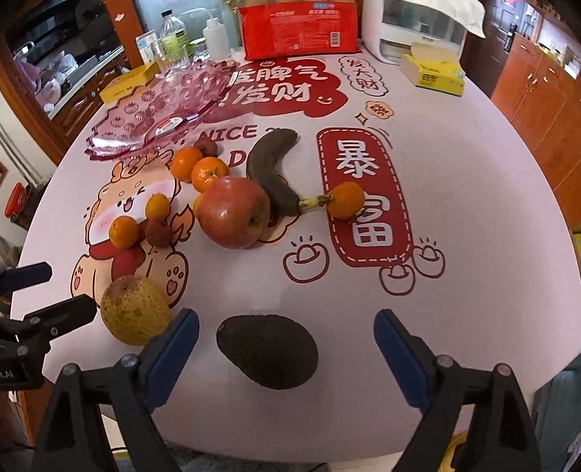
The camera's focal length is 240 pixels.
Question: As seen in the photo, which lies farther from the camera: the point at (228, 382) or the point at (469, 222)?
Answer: When the point at (228, 382) and the point at (469, 222) are compared by camera distance, the farther is the point at (469, 222).

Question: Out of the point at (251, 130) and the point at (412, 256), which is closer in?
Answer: In the depth comparison of the point at (251, 130) and the point at (412, 256), the closer one is the point at (412, 256).

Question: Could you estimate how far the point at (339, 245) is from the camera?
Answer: The point at (339, 245) has a depth from the camera of 23.3 cm.

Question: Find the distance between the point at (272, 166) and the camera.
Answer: Looking through the camera, the point at (272, 166) is about 25.6 cm away.

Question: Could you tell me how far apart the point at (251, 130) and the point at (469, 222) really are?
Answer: Taking depth into account, the point at (251, 130) and the point at (469, 222) are 32.5 cm apart.

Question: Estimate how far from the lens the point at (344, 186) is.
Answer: The point at (344, 186) has a depth from the camera of 22.3 cm.

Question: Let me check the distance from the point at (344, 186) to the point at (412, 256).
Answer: The distance from the point at (344, 186) to the point at (412, 256) is 10.1 cm.

